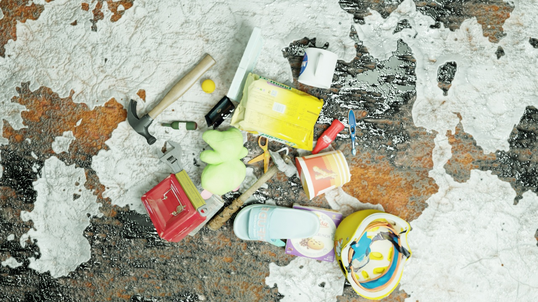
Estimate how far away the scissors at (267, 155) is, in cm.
112.8
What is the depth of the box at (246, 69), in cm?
105.3
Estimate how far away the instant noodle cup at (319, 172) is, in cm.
107.4
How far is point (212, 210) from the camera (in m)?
1.103
